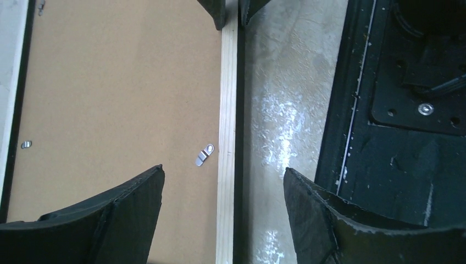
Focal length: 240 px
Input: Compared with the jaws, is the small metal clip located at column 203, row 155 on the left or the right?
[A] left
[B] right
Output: A
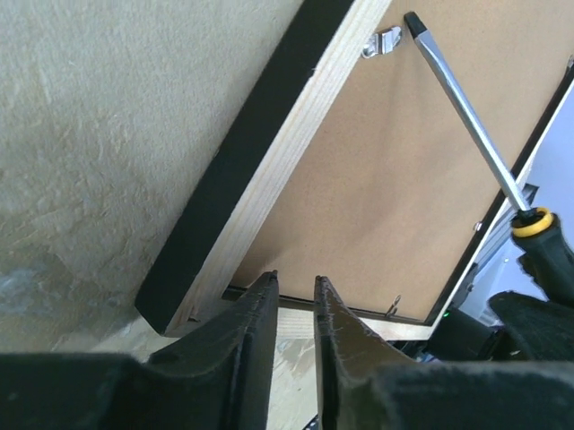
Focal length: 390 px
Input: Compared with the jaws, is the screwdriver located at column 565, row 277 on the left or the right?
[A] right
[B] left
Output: A
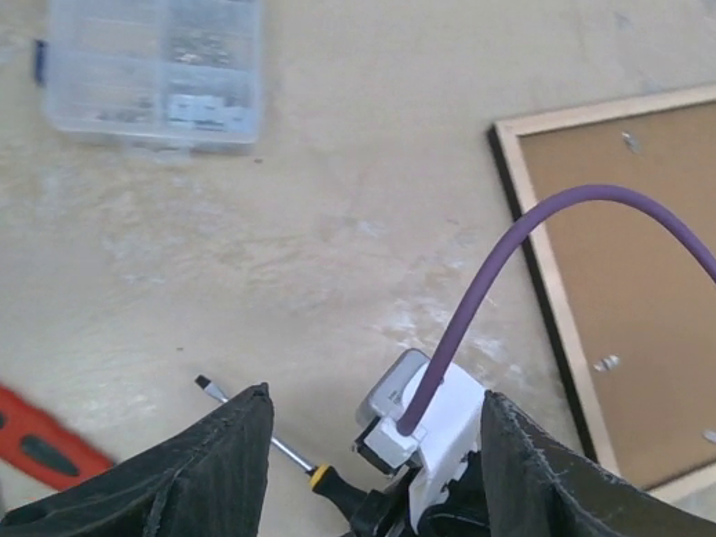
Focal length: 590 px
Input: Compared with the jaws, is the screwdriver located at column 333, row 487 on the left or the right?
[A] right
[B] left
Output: B
